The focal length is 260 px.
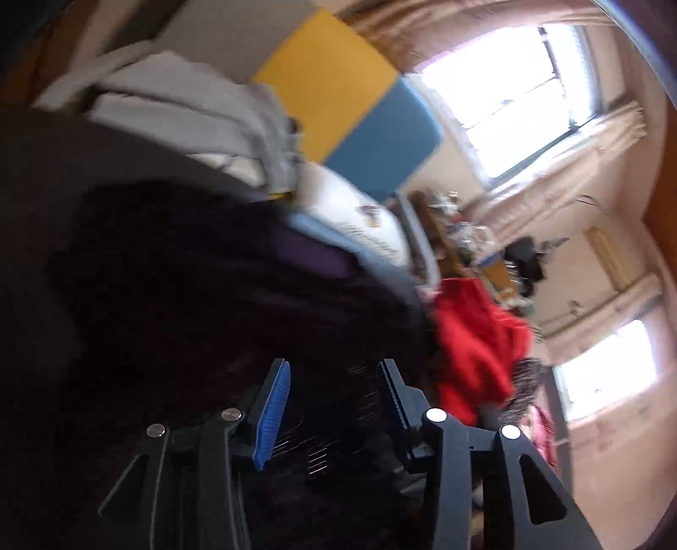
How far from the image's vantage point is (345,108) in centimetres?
74.1

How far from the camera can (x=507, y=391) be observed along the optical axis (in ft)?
1.422

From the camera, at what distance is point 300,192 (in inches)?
28.68

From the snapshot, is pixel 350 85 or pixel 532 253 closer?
pixel 350 85

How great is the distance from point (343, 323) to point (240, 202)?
20.8 centimetres

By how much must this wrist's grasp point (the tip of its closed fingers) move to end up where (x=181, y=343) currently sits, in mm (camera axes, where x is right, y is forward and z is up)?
(-121, 54, -5)

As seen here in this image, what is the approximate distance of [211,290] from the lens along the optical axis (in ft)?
0.741

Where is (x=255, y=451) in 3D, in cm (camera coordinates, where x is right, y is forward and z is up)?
(-2.2, 6.3, -4.5)

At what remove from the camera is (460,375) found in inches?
18.06

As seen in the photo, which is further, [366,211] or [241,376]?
[366,211]

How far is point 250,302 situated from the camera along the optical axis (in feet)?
0.826

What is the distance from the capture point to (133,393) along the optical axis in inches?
5.53

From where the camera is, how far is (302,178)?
75.6 cm

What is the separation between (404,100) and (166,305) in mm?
1035

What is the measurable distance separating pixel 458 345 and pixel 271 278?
0.400 m

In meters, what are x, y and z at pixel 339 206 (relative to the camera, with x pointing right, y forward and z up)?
(0.023, 0.762, 0.264)

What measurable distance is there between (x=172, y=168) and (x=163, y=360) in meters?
0.249

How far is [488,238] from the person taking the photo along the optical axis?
1557 millimetres

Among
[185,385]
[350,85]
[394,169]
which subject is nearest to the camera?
[185,385]

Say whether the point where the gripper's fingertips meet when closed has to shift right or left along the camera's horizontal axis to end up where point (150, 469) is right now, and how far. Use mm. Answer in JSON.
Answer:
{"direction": "left", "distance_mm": 48}

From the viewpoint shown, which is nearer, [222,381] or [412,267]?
[222,381]

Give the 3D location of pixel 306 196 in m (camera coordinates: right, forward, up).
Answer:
(-0.071, 0.714, 0.279)

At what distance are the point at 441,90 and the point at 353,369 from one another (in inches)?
59.63

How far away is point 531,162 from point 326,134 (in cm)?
170.9

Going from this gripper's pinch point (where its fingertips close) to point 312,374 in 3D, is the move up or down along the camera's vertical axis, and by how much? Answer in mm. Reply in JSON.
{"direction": "down", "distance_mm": 49}

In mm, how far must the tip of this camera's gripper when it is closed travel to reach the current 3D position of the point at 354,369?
187

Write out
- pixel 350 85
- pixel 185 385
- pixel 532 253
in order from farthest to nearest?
pixel 532 253, pixel 350 85, pixel 185 385
